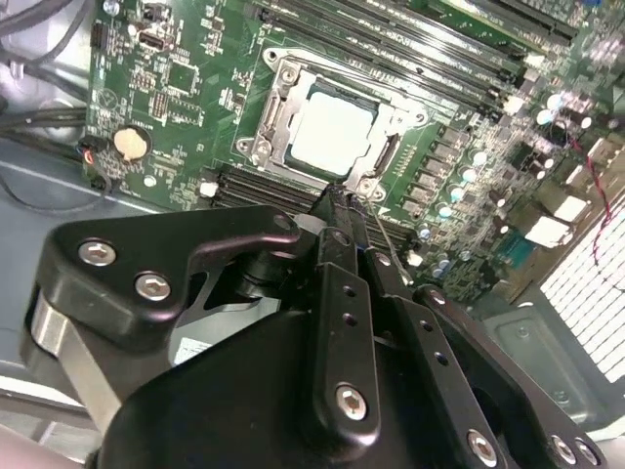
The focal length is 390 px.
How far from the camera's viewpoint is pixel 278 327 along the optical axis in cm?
8.1

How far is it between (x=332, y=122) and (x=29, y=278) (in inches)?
6.98

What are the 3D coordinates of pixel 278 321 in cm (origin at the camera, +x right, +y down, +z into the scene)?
(-0.7, 1.9, 8.2)

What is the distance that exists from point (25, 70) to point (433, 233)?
0.28m

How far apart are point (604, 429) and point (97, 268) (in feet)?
0.72

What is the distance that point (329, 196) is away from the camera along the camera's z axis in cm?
15.3

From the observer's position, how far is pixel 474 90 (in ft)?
0.73

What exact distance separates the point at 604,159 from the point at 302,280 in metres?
0.22

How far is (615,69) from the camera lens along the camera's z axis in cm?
21.7

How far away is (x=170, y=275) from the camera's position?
7.4 centimetres

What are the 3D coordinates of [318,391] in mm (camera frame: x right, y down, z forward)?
(1, 25, 62)

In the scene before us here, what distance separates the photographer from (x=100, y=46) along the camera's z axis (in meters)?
0.21

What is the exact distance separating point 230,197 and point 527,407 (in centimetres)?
21.1

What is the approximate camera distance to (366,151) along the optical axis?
238 millimetres

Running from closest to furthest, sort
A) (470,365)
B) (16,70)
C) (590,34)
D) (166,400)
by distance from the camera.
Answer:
1. (166,400)
2. (470,365)
3. (590,34)
4. (16,70)

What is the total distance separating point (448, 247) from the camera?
0.925 feet

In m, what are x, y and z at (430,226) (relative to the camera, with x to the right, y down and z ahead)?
(0.084, -0.005, 0.273)

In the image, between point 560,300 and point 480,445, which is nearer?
point 480,445

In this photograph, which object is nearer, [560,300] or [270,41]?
[270,41]

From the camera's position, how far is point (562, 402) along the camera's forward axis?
0.635 ft

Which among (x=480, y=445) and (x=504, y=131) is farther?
(x=504, y=131)

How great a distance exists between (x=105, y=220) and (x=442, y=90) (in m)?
0.20

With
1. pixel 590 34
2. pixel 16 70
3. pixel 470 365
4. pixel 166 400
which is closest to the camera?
pixel 166 400
